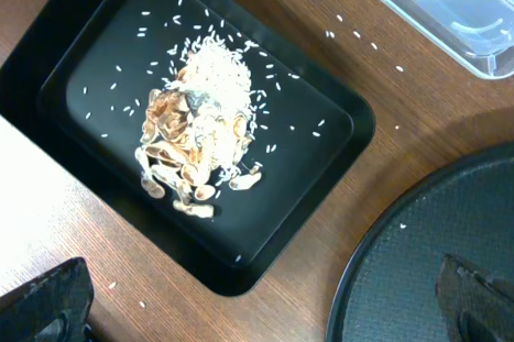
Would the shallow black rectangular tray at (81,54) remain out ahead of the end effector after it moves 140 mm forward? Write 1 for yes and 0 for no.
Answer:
1
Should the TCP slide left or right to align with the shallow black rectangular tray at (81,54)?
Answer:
Left
